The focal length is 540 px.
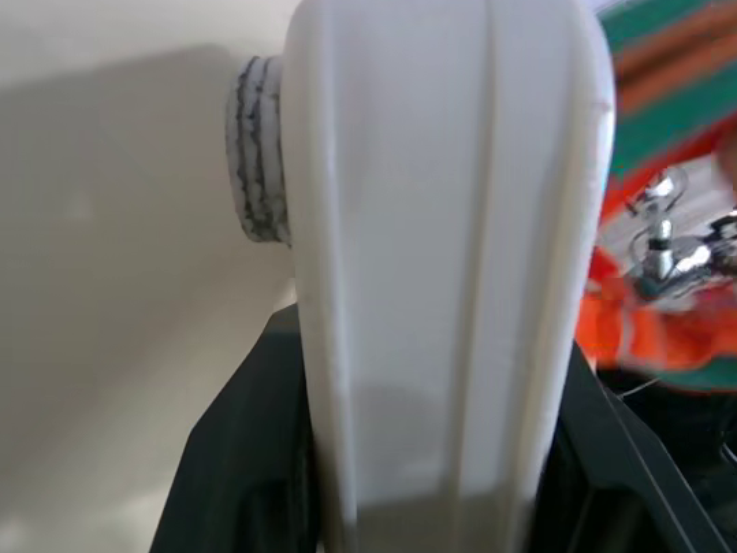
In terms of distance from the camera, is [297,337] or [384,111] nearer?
[384,111]

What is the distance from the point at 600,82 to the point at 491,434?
39 millimetres

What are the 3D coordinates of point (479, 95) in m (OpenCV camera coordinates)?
(0.011, -0.019, 0.056)

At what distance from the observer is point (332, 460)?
6.1cm

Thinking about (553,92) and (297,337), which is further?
(297,337)

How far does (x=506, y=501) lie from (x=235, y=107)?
55 mm

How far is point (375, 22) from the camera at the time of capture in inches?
2.23

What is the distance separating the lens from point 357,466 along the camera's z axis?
6.1 centimetres

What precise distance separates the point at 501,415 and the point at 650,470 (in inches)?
0.68

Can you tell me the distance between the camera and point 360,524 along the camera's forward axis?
2.52 inches

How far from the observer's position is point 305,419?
0.209ft

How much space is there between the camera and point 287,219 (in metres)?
0.06

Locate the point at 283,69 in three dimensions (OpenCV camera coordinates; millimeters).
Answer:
(-9, -23, 59)

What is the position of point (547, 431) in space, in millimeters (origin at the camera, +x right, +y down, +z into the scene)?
(20, 17, 59)

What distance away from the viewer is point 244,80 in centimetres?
6.4

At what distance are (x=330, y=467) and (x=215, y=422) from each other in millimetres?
14

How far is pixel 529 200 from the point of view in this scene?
5.6 centimetres

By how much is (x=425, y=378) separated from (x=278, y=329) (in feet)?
0.09

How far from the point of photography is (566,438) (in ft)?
0.20
